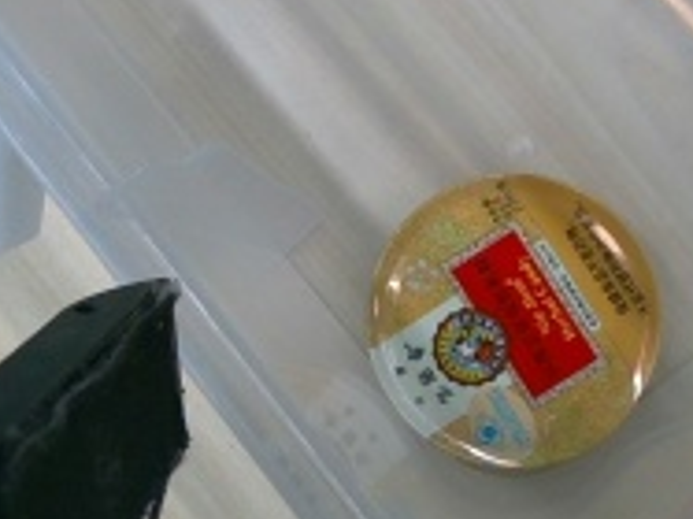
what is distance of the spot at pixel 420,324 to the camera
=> 186 millimetres
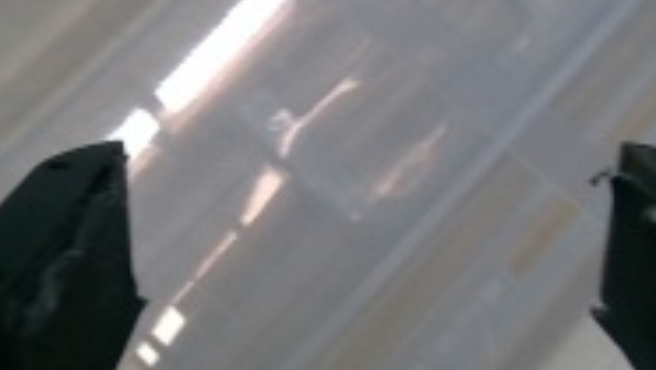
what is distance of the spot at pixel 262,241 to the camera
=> 273 millimetres
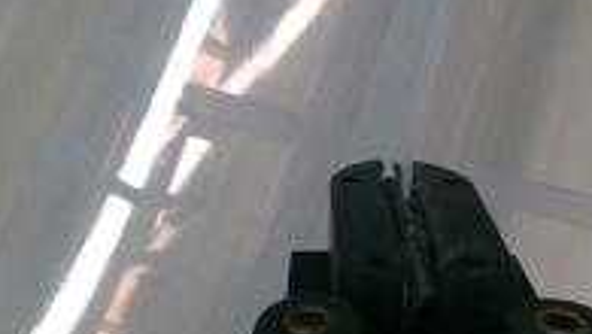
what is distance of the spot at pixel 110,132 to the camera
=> 336 millimetres
